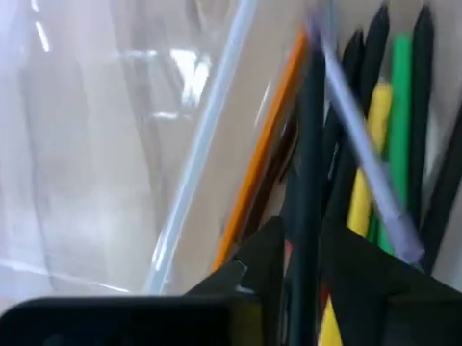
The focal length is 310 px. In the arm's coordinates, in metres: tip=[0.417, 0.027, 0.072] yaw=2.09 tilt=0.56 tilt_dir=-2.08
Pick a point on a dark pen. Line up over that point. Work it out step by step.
Dark pen: at (307, 173)
Where the gripper would land: (331, 225)
Error right in the picture ≈ -0.006 m
Error up in the picture ≈ 0.025 m
Picture right, in the arm's axes = (cos(yaw), sin(yaw)) = (cos(2.09), sin(2.09)) = (-0.496, 0.868)
Picture up, in the arm's axes = (-sin(yaw), cos(yaw)) = (-0.868, -0.496)
Move = error right · picture right + error up · picture up = -0.006 · (-0.496, 0.868) + 0.025 · (-0.868, -0.496) = (-0.019, -0.018) m
Goal = tip + move = (0.417, 0.027) + (-0.019, -0.018) = (0.398, 0.009) m
Distance to move = √((-0.019)² + (-0.018)²) = 0.026 m
Lined up before the move (within 0.02 m)? 0.026 ≥ 0.02, so no
